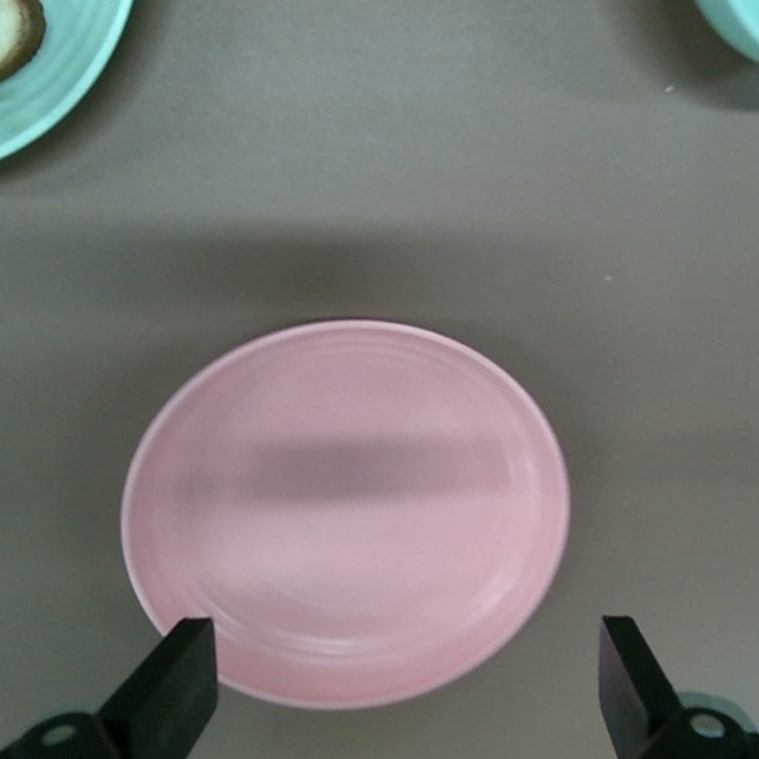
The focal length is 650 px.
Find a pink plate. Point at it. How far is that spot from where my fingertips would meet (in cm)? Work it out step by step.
Where the fingertips would meet: at (409, 630), depth ≈ 16.4 cm
Pink plate: at (346, 511), depth ≈ 31.5 cm
Forward = object depth - fingertip depth = 31.5 - 16.4 = 15.1 cm
Right of the fingertips ≈ -4.0 cm
Down from the fingertips ≈ -0.1 cm
Total distance = √(forward² + right² + down²) = √(15.1² + (-4.0)² + (-0.1)²) = 15.6 cm
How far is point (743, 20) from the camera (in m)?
0.221
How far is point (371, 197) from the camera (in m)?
0.272
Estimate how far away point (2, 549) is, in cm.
29.0
